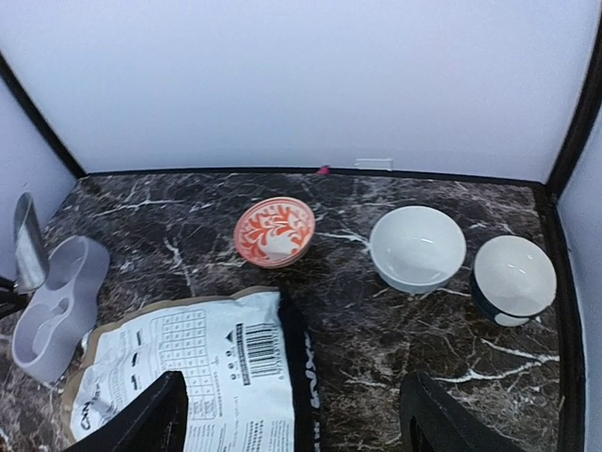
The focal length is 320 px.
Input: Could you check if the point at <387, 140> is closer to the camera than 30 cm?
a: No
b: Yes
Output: a: No
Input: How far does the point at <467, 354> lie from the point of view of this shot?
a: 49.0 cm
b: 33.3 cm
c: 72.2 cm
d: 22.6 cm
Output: b: 33.3 cm
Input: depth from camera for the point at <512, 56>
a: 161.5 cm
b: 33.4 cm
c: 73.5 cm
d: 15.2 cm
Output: b: 33.4 cm
